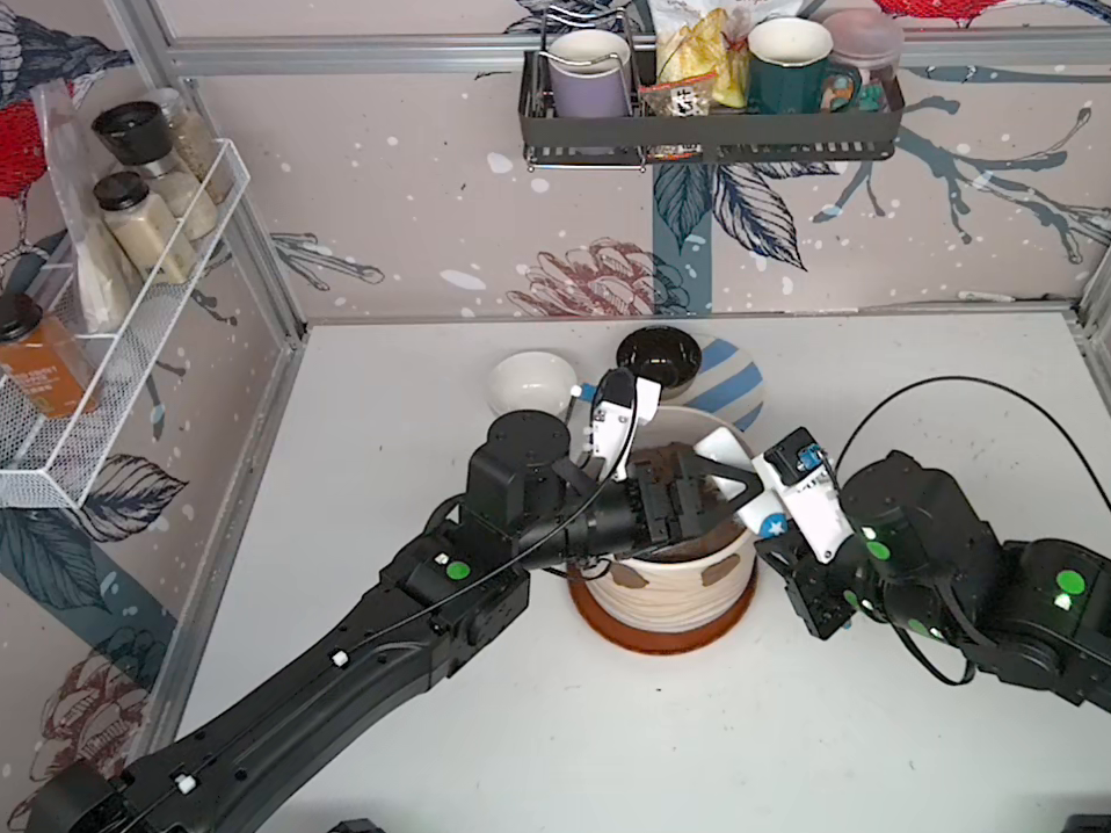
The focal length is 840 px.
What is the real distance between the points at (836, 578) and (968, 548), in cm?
11.7
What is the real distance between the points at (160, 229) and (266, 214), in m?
0.356
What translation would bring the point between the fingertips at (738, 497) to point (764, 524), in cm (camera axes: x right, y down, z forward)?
2.2, 2.3, -0.3
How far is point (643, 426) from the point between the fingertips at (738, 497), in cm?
9.8
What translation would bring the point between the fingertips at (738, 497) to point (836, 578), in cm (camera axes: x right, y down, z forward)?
6.1, 4.6, -9.1
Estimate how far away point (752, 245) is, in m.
1.218
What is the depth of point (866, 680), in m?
0.898
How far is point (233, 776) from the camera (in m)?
0.436
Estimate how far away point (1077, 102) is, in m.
1.053
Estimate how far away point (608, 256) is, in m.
1.217
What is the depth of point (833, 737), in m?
0.854
